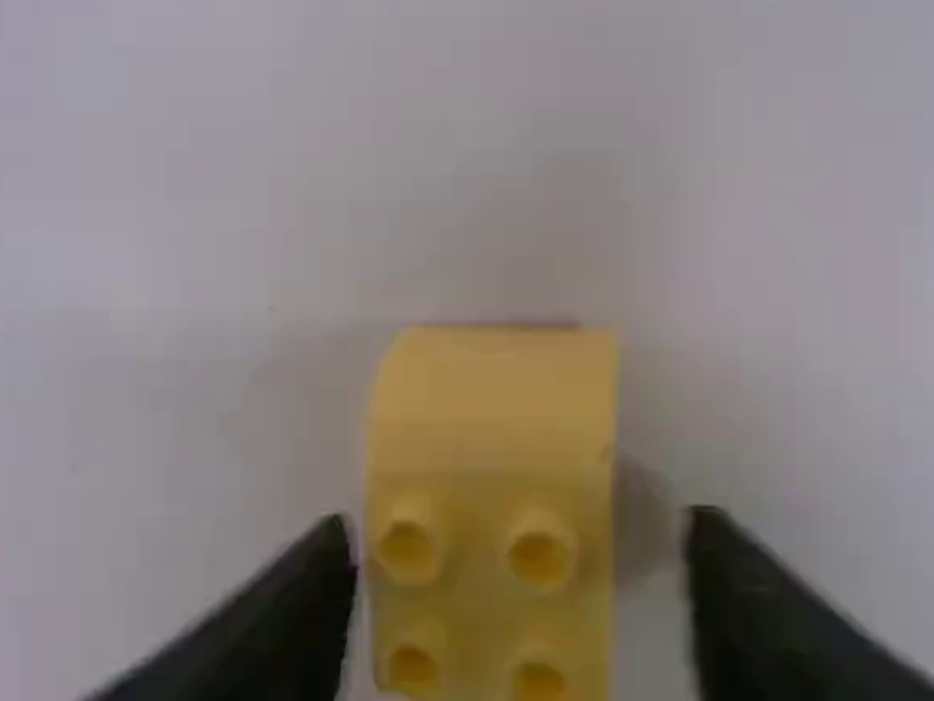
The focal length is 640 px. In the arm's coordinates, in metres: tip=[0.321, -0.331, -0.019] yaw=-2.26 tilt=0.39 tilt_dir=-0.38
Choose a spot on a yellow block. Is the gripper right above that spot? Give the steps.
Yellow block: at (490, 405)
Spot straight below the gripper: (522, 545)
Offset right in the image ≈ 0.000 m
Offset up in the image ≈ 0.027 m
Image right, in the arm's axes = (cos(yaw), sin(yaw)) = (cos(-2.26), sin(-2.26)) = (-0.636, -0.772)
Image up, in the arm's axes = (-sin(yaw), cos(yaw)) = (0.772, -0.636)
Move = offset right × image right + offset up × image up = 0.000 × (-0.636, -0.772) + 0.027 × (0.772, -0.636) = (0.021, -0.017) m
Goal = tip + move = (0.321, -0.331) + (0.021, -0.017) = (0.342, -0.348) m
Distance to move = √(0.021² + (-0.017)²) = 0.027 m
Lined up (within 0.02 m)? 0.027 ≥ 0.02, so no
